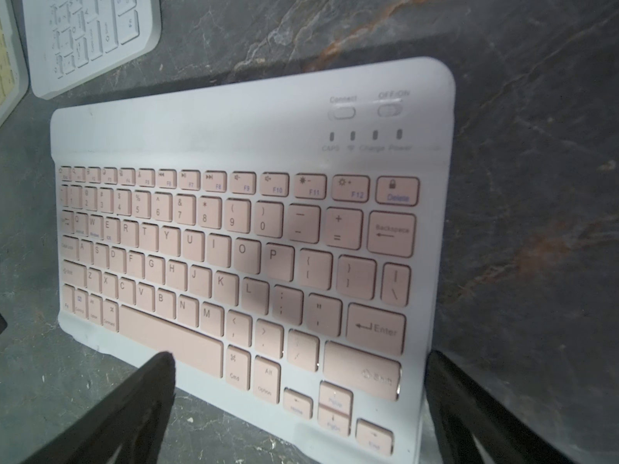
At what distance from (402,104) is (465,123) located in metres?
0.029

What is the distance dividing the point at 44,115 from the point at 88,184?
0.118m

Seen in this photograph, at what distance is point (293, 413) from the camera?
11.7cm

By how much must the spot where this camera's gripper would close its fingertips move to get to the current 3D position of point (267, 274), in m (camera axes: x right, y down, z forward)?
(-0.016, -0.030, 0.020)

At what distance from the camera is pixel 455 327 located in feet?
0.358

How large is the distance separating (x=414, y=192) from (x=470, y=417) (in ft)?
0.205

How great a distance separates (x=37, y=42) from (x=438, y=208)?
326 millimetres

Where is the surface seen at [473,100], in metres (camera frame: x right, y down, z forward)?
(0.062, -0.046, 0.100)

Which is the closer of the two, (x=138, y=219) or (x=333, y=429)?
(x=333, y=429)

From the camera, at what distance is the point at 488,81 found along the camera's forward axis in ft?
0.320

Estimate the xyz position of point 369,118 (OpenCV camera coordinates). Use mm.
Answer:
(22, -39, 95)

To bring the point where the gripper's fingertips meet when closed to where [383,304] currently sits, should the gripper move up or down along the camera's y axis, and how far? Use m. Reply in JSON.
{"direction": "up", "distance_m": 0.023}

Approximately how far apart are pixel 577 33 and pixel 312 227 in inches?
4.23

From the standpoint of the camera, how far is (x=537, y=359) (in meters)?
0.100

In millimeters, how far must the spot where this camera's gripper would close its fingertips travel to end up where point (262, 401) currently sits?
42

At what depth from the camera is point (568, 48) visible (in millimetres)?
89

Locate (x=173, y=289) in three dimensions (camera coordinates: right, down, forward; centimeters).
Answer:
(-7.5, 2.9, 14.1)

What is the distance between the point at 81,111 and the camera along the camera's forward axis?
0.534 ft

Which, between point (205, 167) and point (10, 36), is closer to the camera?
point (205, 167)

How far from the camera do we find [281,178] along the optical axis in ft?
0.361

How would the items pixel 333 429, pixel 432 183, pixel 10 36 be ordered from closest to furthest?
1. pixel 432 183
2. pixel 333 429
3. pixel 10 36

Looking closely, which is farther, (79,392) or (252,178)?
(79,392)

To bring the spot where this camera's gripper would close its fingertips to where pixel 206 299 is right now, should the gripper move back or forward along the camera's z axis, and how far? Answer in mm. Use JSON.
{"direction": "forward", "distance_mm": 35}

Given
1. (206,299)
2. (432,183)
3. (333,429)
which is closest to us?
(432,183)

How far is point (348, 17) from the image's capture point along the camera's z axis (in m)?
0.114

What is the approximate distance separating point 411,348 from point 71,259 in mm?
225

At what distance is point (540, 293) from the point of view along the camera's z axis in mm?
98
